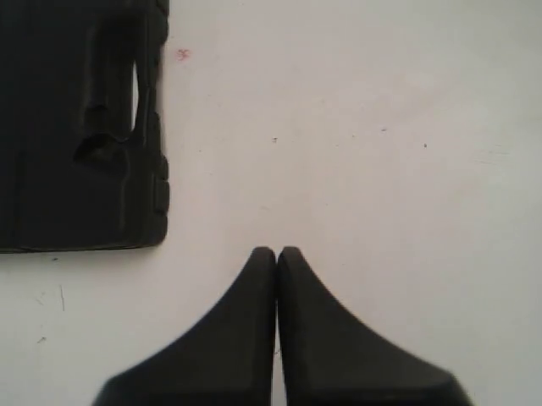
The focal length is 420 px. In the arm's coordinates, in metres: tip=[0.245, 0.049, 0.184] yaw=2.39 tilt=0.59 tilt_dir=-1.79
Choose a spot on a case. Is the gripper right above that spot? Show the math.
Case: pixel (77, 127)
Spot straight below the gripper: (353, 269)
Error right in the image: about -0.218 m
Error up in the image: about 0.111 m
Image right, in the arm's axes = (cos(yaw), sin(yaw)) = (cos(2.39), sin(2.39)) = (-0.731, 0.683)
Image up, in the arm's axes = (-sin(yaw), cos(yaw)) = (-0.683, -0.731)
Move = error right * image right + error up * image up = -0.218 * (-0.731, 0.683) + 0.111 * (-0.683, -0.731) = (0.084, -0.230) m
New position = tip + move = (0.245, 0.049) + (0.084, -0.230) = (0.329, -0.181) m
Length of the move = sqrt(0.084^2 + (-0.230)^2) = 0.245 m
Lined up (within 0.02 m)? 0.245 >= 0.02, so no
